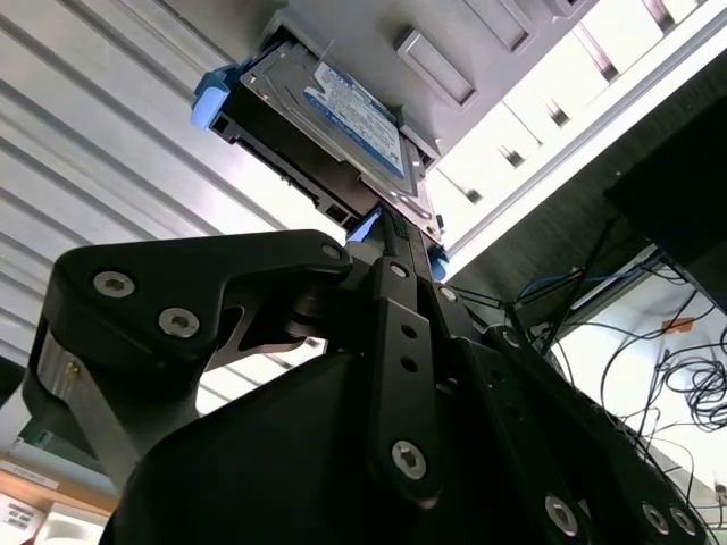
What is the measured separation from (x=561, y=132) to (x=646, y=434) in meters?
1.68

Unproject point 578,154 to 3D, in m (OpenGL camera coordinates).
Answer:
(0.158, 0.084, -0.326)

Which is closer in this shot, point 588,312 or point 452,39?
point 452,39

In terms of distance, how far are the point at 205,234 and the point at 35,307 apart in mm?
180

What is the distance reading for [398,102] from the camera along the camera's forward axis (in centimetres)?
29.8

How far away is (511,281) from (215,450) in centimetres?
142.5

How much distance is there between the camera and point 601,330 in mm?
1312

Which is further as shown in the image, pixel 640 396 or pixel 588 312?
pixel 640 396

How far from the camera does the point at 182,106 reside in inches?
12.13

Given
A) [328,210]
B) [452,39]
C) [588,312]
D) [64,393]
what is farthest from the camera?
[588,312]

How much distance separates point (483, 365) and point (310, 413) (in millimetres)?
39

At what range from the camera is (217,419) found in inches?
2.57

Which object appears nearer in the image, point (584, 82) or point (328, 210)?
point (328, 210)

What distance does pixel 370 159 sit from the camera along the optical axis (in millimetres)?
191

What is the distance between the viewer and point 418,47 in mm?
273

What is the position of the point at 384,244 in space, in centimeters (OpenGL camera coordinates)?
(0.7, 0.8, -13.8)

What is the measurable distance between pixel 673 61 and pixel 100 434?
14.47 inches

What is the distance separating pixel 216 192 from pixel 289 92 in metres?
0.19

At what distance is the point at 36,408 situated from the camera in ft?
0.28

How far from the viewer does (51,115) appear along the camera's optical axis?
311 millimetres

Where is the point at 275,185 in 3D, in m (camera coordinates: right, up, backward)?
(-0.066, 0.064, -0.340)

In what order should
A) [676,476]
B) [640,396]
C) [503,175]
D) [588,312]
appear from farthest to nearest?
[676,476]
[640,396]
[588,312]
[503,175]

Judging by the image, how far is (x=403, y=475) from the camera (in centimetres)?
6.3
